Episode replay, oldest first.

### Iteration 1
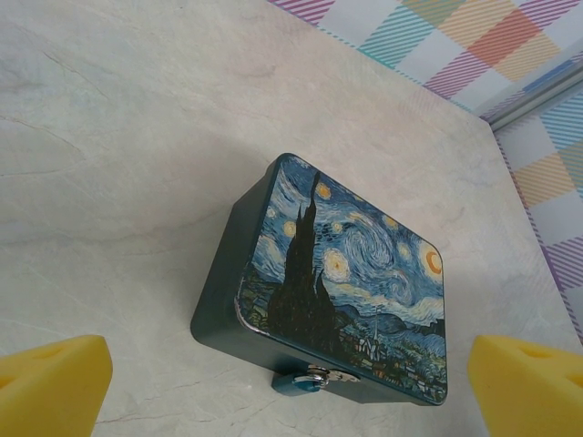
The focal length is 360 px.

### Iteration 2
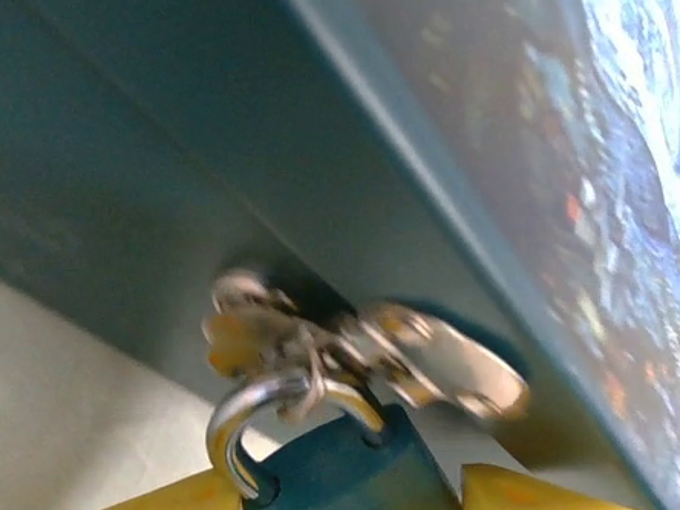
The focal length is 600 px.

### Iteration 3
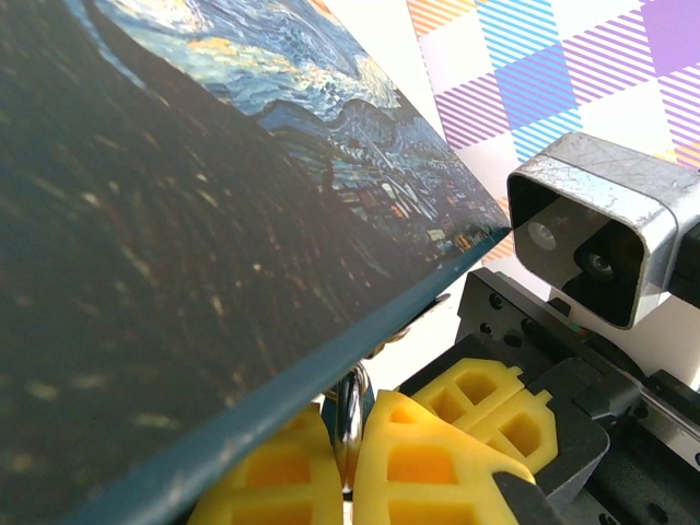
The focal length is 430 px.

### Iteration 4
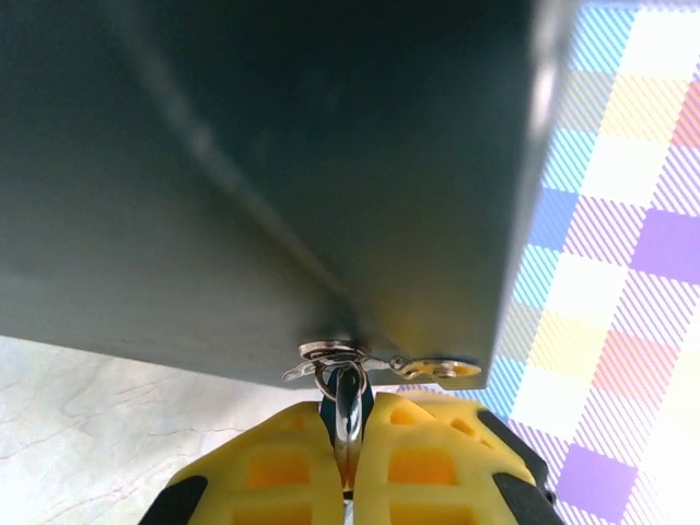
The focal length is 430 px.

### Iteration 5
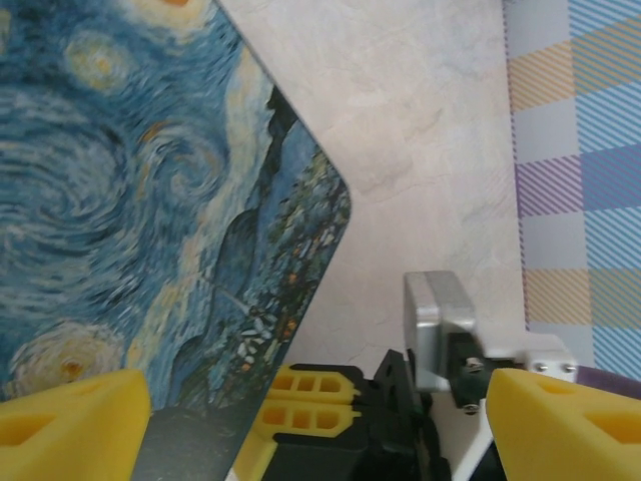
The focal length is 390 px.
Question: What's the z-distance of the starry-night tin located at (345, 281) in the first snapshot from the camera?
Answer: 0.235 metres.

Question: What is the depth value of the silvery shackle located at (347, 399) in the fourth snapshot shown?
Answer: 0.076 metres.

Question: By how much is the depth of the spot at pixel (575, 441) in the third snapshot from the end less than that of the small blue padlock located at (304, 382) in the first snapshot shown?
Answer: 0.121 metres.

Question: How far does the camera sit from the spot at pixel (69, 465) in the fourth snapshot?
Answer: 0.144 metres.

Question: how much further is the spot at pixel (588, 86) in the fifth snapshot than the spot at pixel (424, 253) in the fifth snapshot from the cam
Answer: 0.208 metres.

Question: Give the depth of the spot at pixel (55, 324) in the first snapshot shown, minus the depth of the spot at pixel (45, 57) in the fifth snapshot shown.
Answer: 0.109 metres.

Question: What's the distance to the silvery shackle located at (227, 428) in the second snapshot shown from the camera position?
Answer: 0.069 metres.

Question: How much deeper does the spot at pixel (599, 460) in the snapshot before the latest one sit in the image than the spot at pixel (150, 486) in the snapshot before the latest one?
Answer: 0.417 metres.

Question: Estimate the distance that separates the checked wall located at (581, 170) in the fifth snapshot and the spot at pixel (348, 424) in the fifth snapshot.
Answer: 0.607 metres.

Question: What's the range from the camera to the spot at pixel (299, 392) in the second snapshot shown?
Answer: 0.065 metres.

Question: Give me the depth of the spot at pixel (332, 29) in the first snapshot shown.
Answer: 0.536 metres.

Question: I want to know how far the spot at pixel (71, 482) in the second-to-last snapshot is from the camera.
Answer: 0.147 metres.

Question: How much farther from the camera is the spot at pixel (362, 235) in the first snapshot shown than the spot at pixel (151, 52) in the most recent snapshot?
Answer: 0.153 metres.

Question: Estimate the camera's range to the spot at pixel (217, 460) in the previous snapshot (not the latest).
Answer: 0.066 metres.

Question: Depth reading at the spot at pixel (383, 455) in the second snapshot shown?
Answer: 0.074 metres.

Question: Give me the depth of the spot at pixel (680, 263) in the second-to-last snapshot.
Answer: 0.571 metres.

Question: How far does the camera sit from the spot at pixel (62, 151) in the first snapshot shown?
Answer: 0.239 metres.

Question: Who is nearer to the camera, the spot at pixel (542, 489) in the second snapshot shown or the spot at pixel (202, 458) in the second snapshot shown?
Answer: The spot at pixel (542, 489) in the second snapshot shown.

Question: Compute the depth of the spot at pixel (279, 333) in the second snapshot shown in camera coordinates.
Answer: 0.067 metres.

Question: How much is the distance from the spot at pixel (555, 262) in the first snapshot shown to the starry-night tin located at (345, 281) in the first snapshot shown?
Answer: 0.671 metres.

